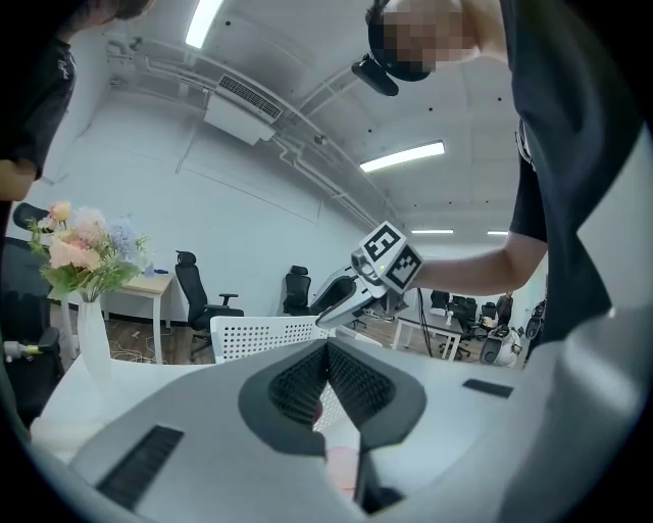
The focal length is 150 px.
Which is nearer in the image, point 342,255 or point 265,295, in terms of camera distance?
point 265,295

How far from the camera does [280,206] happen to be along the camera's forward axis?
2.682m

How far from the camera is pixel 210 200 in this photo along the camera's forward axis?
1.851m

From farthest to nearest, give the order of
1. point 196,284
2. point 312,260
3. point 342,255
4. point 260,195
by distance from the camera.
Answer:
point 342,255, point 312,260, point 260,195, point 196,284

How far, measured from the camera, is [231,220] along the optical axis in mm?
2100

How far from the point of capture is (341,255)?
156.54 inches

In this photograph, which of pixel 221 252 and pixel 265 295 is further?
pixel 265 295

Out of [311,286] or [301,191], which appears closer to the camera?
[301,191]

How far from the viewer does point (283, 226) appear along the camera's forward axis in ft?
9.046

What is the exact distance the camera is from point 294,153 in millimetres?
2253

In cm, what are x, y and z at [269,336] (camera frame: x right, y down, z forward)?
(-16.5, 21.8, 40.8)

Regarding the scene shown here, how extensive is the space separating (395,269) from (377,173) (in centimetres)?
405.6

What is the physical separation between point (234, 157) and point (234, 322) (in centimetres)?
274.6

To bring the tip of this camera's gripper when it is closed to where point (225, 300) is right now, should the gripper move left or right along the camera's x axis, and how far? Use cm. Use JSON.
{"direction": "left", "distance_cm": 129.5}

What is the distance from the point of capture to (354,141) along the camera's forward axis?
8.393ft

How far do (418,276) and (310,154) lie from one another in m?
3.075

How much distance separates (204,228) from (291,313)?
1.833 metres

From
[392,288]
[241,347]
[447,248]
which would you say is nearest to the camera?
[392,288]

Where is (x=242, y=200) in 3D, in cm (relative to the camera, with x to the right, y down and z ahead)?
(-134.3, -97.5, 219.3)

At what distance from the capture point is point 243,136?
176.4 centimetres

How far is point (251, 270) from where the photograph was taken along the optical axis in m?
2.393

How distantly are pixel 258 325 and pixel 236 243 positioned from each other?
222.4 cm

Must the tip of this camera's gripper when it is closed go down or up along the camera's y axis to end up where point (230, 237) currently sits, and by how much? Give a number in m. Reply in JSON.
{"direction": "up", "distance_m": 0.423}

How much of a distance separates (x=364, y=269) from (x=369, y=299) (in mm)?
50

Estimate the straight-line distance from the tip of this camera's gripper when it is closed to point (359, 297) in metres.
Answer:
0.128

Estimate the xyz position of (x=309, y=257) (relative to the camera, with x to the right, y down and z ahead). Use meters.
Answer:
(-0.358, -0.080, 3.249)

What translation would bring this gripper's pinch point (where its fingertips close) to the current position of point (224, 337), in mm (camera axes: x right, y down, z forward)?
(-263, 138, 215)
